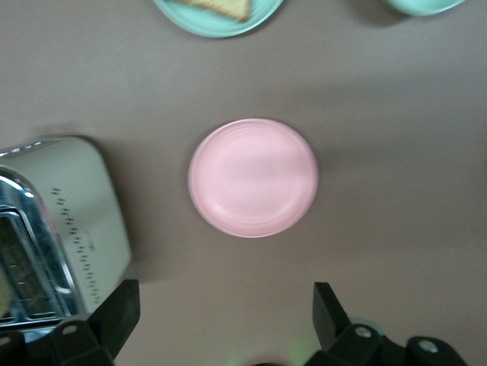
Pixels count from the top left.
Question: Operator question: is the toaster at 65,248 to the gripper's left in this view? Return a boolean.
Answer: True

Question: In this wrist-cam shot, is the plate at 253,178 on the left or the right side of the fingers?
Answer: Right

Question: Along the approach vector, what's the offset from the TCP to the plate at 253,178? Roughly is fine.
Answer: 33 centimetres

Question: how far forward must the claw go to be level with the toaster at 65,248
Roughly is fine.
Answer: 17 centimetres

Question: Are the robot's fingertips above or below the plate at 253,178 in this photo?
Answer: Below

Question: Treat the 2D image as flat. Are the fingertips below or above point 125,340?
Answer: Above

